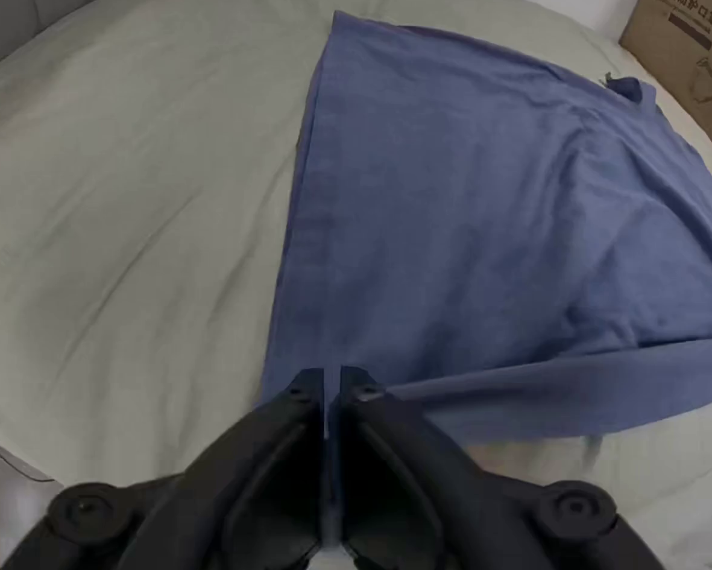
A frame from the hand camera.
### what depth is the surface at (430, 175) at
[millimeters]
213 mm

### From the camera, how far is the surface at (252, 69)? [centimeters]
25.1 cm

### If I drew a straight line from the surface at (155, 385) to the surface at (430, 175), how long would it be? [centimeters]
19.6 cm

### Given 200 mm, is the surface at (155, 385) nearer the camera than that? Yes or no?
yes

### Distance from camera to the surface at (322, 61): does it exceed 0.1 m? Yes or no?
yes

